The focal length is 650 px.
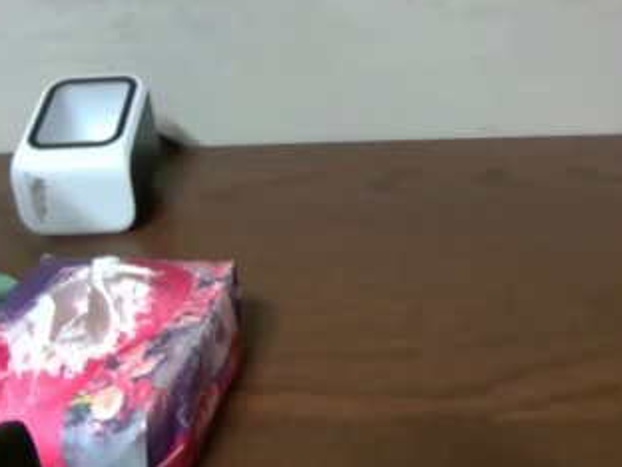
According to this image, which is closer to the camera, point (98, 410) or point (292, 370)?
point (98, 410)

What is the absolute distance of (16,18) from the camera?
22.54 inches

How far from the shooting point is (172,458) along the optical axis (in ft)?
0.892

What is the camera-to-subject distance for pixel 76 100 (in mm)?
511

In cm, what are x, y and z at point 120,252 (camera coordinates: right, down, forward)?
(-13.5, 1.4, 47.0)

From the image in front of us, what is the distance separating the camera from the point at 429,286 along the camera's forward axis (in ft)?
1.337

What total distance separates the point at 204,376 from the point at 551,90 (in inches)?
16.70

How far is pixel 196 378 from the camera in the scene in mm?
289

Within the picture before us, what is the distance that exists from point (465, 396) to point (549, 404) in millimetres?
41

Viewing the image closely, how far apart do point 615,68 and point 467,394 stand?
372 mm

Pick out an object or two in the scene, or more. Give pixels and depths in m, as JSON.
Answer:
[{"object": "scanner", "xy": [84, 148], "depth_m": 0.468}, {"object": "tissue pack", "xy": [80, 382], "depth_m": 0.272}]

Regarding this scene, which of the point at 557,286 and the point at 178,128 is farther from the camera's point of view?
the point at 178,128

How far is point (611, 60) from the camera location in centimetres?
55.0

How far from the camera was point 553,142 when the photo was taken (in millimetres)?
581

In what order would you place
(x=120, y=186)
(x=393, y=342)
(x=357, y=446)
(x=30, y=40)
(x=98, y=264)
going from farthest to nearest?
(x=30, y=40)
(x=120, y=186)
(x=393, y=342)
(x=98, y=264)
(x=357, y=446)

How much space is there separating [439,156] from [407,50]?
0.096 m

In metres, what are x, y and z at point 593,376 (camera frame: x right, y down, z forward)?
(0.148, 0.075, 0.328)

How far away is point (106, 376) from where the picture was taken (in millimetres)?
274
